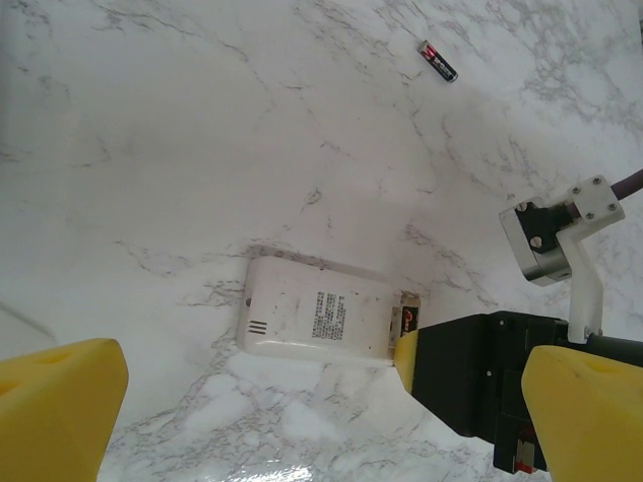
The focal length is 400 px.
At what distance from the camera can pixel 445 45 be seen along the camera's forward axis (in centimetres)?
34.7

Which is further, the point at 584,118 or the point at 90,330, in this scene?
the point at 584,118

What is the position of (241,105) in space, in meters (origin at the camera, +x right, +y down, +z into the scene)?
(-0.047, -0.079, 0.230)

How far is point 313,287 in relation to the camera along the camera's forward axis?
223 millimetres

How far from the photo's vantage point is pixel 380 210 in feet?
0.924

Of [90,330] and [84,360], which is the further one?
[90,330]

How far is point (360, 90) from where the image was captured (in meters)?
0.284

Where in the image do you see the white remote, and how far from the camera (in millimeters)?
[318, 313], 223 millimeters

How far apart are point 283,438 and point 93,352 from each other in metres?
0.165

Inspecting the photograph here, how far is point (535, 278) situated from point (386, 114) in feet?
0.527

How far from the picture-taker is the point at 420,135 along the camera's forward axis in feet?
1.032

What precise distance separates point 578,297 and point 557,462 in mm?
121

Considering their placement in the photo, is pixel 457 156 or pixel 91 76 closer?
pixel 91 76

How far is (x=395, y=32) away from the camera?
312 mm

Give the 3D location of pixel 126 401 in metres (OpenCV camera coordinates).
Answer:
(-0.089, 0.073, 0.181)

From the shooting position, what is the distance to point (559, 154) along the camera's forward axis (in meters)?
0.445

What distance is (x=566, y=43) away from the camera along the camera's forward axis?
0.489 metres

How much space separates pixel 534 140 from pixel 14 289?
1.487 ft

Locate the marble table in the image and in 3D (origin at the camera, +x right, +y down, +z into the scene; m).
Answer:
(150, 150), at (-0.086, -0.045, 0.199)
